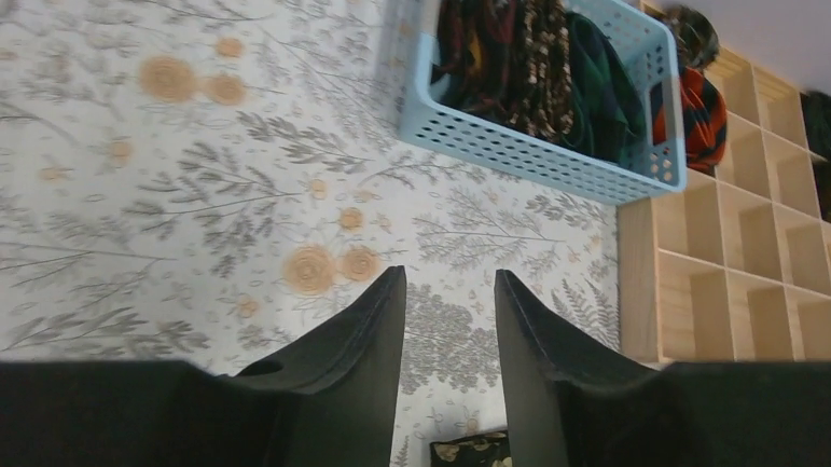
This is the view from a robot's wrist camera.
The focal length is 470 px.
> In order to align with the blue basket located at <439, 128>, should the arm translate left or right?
Left.
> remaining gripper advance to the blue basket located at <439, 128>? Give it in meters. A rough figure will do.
About 0.23m.
